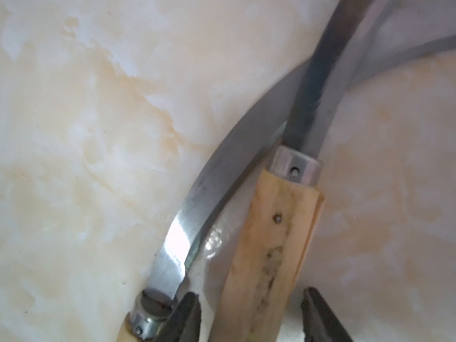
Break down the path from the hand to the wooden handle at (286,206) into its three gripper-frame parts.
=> Right by 1.0 cm, up by 4.4 cm, back by 0.0 cm
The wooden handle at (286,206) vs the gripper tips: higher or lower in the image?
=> Higher
